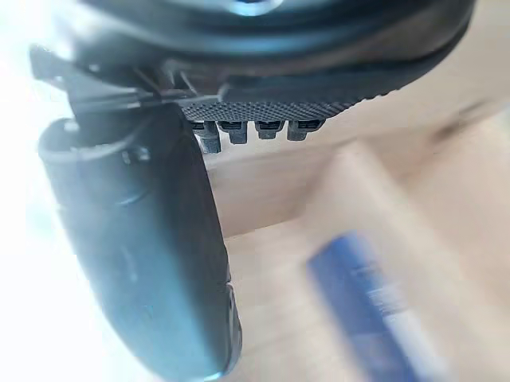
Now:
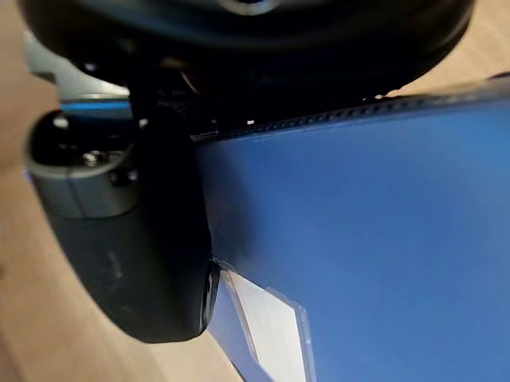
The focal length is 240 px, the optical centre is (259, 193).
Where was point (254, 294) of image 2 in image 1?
out of view
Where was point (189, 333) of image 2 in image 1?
on the gripper
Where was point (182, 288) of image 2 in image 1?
on the gripper
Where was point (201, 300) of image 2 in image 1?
on the gripper
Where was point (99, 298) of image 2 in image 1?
on the gripper
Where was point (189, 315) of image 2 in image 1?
on the gripper
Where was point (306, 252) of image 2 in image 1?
out of view
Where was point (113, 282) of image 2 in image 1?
on the gripper
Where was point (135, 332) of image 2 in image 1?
on the gripper
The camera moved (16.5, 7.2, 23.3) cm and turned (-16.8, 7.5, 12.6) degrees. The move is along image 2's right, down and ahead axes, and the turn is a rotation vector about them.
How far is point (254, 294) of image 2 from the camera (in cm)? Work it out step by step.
In image 1: out of view, so can't triangulate
Depth by eye: about 9.8 cm
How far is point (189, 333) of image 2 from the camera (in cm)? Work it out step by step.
In image 1: it moves with the camera, so can't triangulate
Depth by eye: about 7.6 cm
